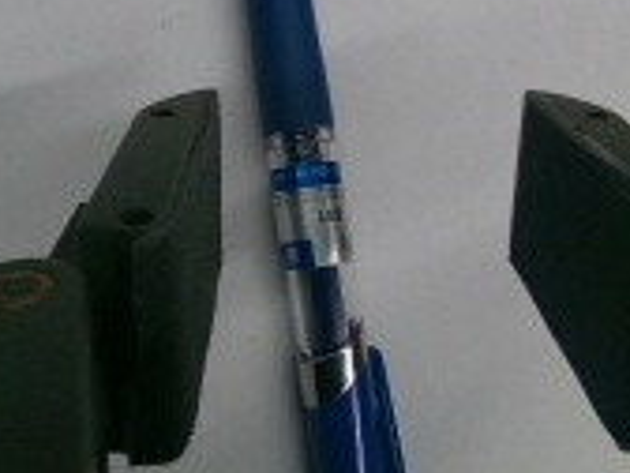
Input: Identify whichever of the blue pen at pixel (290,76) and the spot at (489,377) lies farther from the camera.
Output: The spot at (489,377) lies farther out.
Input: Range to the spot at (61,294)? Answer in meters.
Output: Looks like 0.072 m.
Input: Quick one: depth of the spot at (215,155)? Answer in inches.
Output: 4.0 in from the camera.
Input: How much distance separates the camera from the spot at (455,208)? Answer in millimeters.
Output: About 151 mm from the camera.
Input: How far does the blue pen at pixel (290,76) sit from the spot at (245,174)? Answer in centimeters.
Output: ~1.8 cm
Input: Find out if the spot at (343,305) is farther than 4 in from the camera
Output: yep
